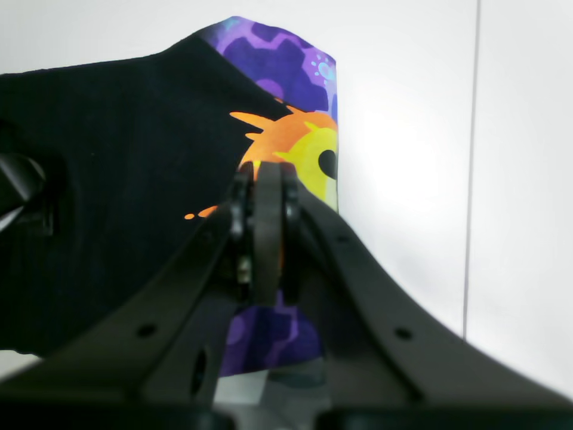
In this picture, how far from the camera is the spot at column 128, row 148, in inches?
Around 9.0 in.
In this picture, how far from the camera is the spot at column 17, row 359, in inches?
Around 9.5 in.
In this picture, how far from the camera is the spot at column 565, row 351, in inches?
Around 6.3 in.
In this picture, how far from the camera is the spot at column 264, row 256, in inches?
Around 3.6 in.
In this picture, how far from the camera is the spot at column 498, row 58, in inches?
Around 7.1 in.
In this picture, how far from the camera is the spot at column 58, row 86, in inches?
Around 9.9 in.
